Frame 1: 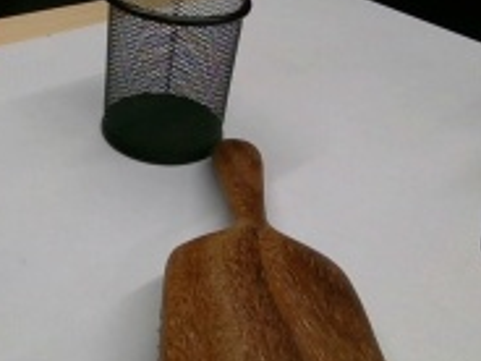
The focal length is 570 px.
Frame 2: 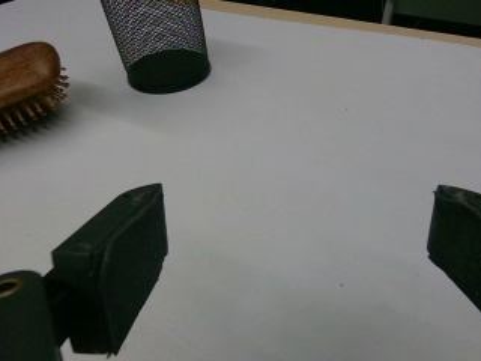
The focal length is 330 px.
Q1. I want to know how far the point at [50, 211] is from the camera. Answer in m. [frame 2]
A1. Roughly 0.218 m.

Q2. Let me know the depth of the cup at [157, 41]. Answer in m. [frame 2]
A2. The depth is 0.279 m.

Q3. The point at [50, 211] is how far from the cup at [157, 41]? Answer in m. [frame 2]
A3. I'd say 0.158 m.

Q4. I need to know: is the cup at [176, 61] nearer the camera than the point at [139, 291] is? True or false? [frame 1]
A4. False

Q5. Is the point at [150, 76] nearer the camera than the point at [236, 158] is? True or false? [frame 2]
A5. False

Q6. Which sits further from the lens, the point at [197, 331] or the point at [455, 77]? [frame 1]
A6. The point at [455, 77] is farther.

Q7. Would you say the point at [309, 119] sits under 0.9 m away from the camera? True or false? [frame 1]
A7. True

